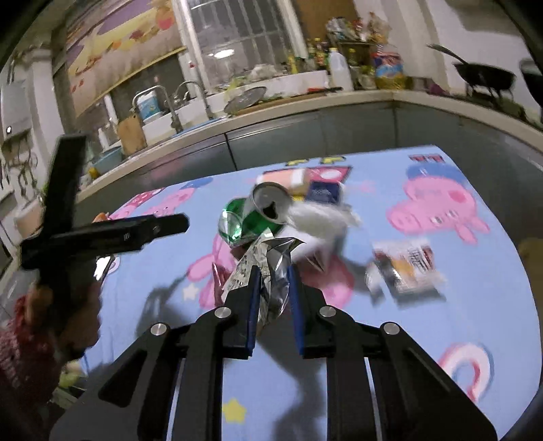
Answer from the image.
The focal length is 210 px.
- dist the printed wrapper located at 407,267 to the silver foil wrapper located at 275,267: 0.126 metres
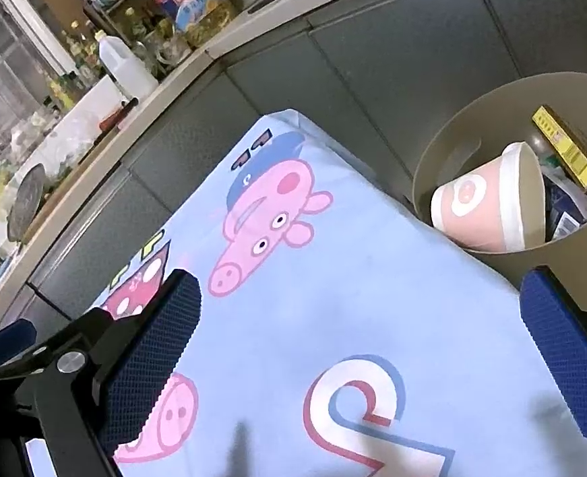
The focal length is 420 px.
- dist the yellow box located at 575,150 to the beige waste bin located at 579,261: 0.094 metres
